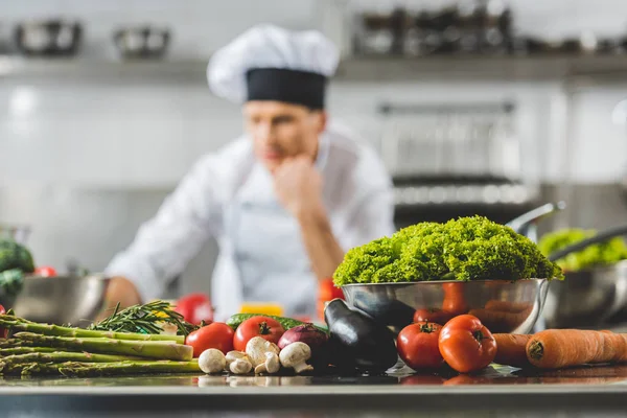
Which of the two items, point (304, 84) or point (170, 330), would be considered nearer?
point (170, 330)

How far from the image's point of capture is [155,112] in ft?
16.3

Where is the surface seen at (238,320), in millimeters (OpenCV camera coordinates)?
(-125, 186, 1326)

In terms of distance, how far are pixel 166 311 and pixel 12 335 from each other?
24 centimetres

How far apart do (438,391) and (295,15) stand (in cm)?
439

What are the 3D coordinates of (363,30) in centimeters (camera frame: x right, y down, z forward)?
(30, -109, 484)

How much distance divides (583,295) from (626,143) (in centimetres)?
342

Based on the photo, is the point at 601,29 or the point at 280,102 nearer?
the point at 280,102

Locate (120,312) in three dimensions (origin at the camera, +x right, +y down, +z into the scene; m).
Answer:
(-0.30, 0.16, 1.24)

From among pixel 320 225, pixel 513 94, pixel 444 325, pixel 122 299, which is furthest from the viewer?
pixel 513 94

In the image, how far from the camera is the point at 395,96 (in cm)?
484

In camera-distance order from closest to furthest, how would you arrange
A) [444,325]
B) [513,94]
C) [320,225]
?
1. [444,325]
2. [320,225]
3. [513,94]

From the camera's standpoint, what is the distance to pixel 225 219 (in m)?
4.01

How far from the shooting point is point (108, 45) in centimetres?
503

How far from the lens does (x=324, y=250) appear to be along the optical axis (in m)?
3.26

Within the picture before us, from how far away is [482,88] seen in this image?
4.85 m

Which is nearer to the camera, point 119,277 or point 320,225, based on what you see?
point 119,277

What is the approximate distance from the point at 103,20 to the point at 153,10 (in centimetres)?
32

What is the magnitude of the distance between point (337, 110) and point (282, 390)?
4.11 metres

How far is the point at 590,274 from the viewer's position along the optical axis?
1.81 meters

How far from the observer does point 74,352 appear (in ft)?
3.58

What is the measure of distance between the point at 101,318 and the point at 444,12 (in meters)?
3.02

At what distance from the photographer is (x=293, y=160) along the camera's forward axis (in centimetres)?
362
